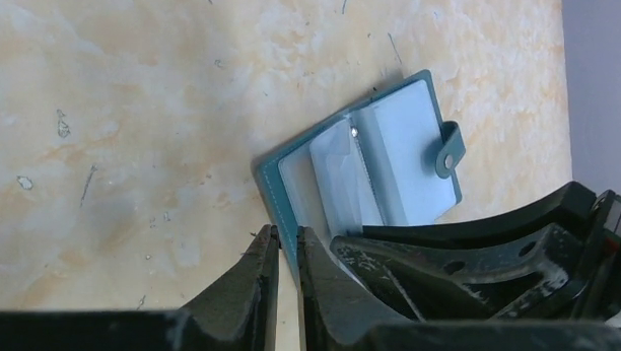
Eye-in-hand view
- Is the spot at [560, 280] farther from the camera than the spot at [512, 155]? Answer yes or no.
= no
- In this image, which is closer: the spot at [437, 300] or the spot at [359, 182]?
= spot at [437, 300]
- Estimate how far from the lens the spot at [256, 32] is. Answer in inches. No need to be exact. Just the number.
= 9
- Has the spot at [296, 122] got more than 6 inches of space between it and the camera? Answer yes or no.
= yes
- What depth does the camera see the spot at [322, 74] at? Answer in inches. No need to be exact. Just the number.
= 10
